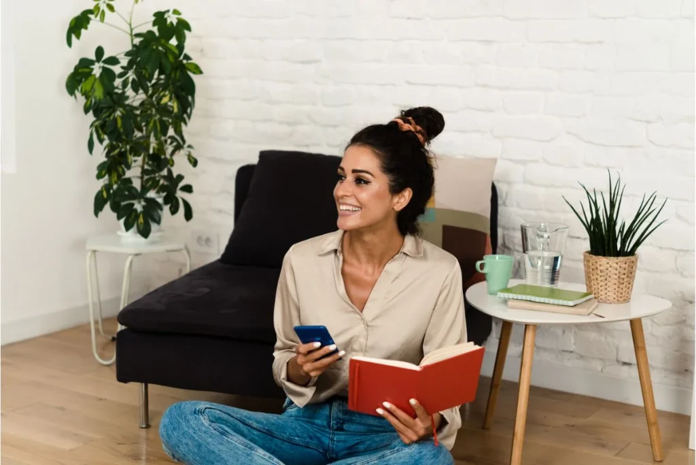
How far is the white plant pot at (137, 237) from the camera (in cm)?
345.1
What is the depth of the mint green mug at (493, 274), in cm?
248.8
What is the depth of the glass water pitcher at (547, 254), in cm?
251.6
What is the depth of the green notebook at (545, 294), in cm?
235.0
